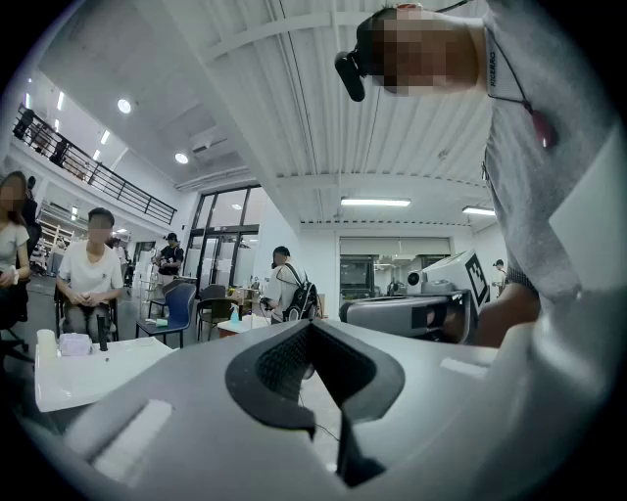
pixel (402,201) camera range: 2.2 m
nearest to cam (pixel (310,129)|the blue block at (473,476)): not in view
